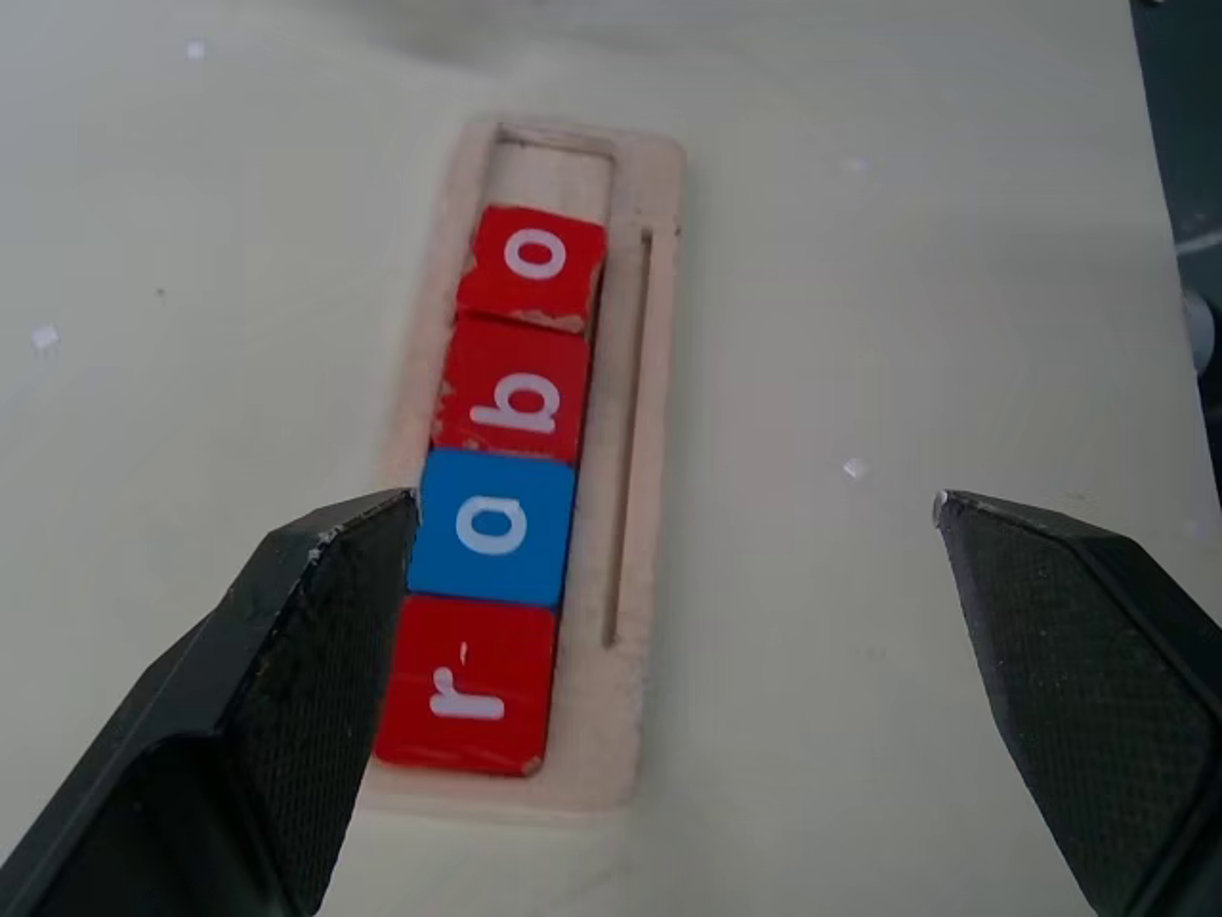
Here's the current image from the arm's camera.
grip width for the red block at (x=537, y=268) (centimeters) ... 3.0
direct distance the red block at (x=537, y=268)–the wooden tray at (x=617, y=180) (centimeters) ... 4.0
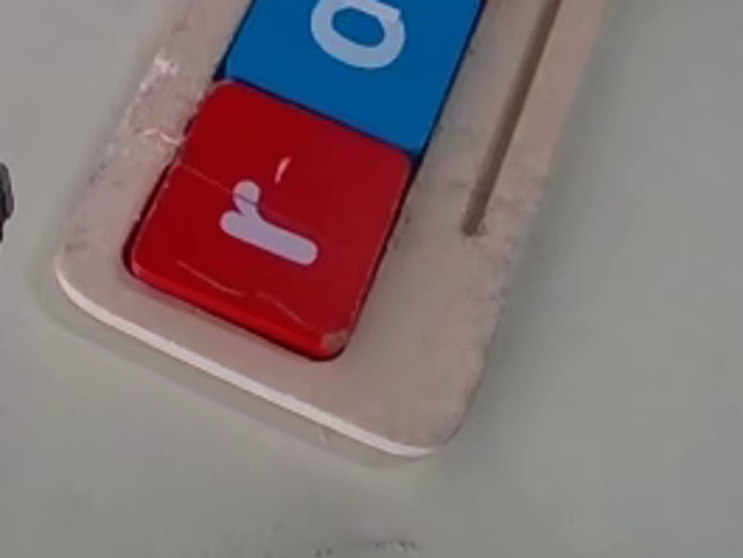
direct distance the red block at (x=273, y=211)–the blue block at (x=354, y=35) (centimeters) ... 3.1
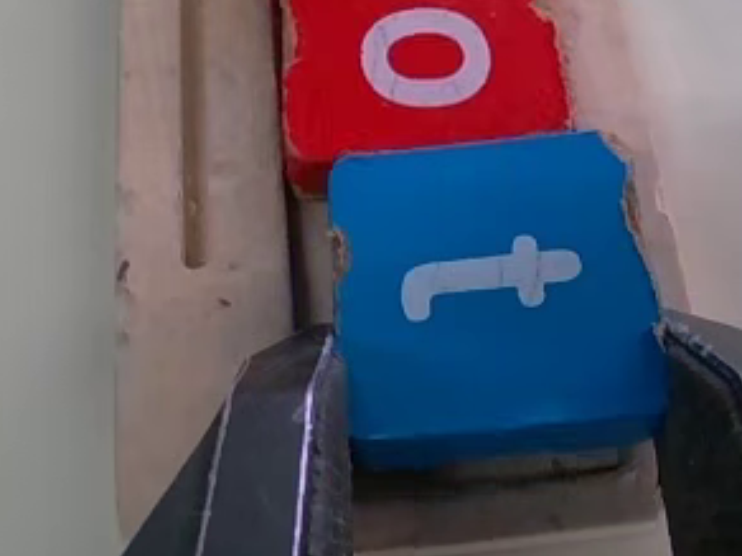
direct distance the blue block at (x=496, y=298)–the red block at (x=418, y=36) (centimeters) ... 3.6
